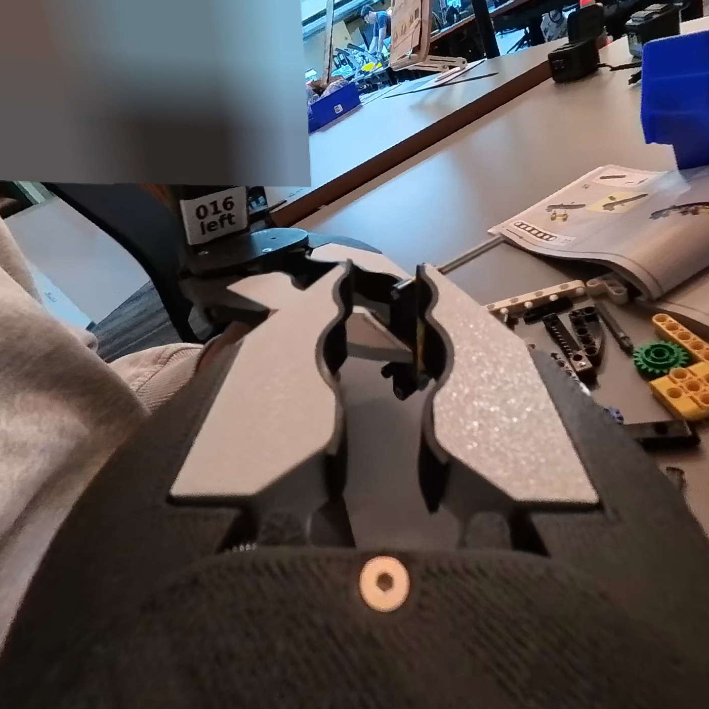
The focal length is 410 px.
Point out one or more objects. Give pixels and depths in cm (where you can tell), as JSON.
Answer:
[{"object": "assembly", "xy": [408, 321]}, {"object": "axle", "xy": [471, 252], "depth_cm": 35.2}]

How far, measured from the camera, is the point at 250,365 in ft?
0.30

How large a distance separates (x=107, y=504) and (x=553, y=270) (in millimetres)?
288

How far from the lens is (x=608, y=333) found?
216mm

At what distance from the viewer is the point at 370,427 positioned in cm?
25.7

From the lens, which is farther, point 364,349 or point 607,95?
point 607,95

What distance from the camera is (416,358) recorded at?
0.16 m

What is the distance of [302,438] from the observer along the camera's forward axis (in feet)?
0.25

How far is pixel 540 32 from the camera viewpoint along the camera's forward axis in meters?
2.63

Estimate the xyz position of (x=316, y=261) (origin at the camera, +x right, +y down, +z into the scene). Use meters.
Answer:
(-0.020, -0.052, 0.216)

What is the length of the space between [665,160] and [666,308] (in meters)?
0.20

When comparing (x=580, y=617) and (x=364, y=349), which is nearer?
(x=580, y=617)

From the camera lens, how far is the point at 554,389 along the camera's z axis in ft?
0.27

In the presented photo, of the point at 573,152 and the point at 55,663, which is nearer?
the point at 55,663

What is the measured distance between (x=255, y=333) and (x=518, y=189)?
0.40 m

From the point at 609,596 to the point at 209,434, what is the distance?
2.53 inches

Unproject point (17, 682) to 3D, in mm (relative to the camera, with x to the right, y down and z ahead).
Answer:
(-37, 35, 54)

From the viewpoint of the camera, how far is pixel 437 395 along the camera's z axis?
83 millimetres
